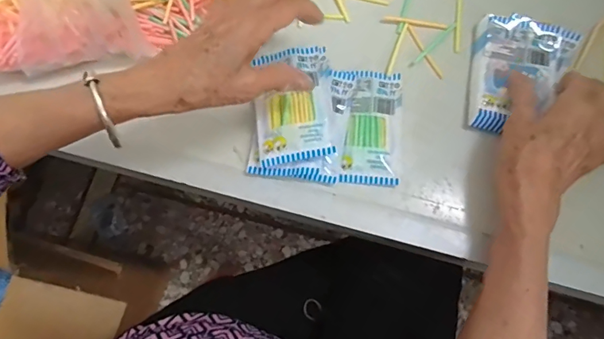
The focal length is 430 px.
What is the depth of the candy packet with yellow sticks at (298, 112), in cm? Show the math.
Edge pixels: (289, 48), (297, 161)
Actual span ≈ 9.9 cm
Apparent span = √((297 - 289)² + (161 - 48)²) = 113 px
Depth = focal length · actual span / apparent span = 430 · 9.9 / 113 = 37.7 cm
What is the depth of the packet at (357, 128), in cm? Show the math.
Edge pixels: (364, 71), (361, 184)
Actual span ≈ 10.2 cm
Apparent span = √((364 - 361)² + (184 - 71)²) = 113 px
Depth = focal length · actual span / apparent span = 430 · 10.2 / 113 = 38.8 cm
